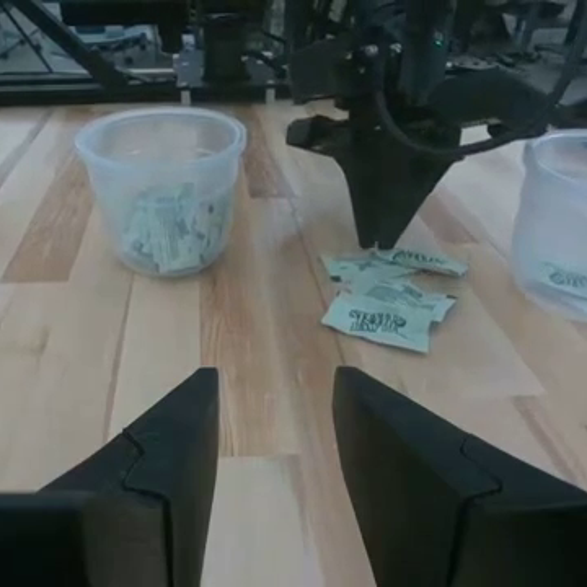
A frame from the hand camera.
- the pale green packet seen at (390, 325) distance from fingertips: 217 mm
